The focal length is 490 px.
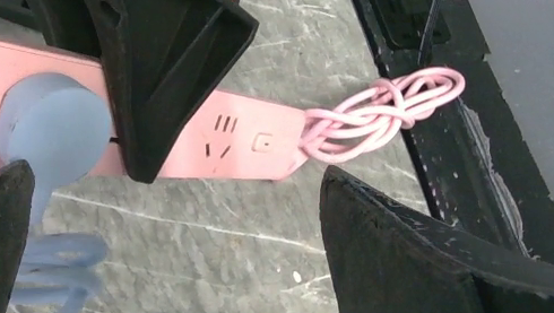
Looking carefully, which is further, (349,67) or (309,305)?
(349,67)

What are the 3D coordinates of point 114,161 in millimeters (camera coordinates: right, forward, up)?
(-65, 190, -2)

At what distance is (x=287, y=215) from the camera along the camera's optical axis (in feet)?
1.336

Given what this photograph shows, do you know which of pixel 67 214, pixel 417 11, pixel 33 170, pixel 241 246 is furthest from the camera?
pixel 417 11

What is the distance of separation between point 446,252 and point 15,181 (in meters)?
0.106

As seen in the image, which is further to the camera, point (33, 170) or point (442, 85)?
point (442, 85)

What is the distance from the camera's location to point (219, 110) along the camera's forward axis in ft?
0.749

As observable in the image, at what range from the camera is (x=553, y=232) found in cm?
48.1

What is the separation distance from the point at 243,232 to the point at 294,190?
5.7 cm

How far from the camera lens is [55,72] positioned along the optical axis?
0.149 meters

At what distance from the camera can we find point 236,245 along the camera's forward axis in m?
0.386

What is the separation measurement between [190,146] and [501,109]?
385 mm

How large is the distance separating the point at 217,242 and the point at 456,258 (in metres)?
0.308

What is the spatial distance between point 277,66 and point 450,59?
0.589ft

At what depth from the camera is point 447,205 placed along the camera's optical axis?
1.502ft

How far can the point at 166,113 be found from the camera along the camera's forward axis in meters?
0.189

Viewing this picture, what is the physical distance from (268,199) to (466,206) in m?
0.180

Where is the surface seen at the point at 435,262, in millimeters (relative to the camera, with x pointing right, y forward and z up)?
(25, 85, -17)

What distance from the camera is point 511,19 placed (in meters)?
0.557

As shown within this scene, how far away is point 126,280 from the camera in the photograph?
0.350 m

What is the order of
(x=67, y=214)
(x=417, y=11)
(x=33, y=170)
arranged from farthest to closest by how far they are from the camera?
(x=417, y=11) → (x=67, y=214) → (x=33, y=170)

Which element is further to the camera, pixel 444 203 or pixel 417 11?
pixel 417 11

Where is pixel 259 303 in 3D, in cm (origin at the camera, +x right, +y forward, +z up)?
(-1.5, 37.9, -11.0)
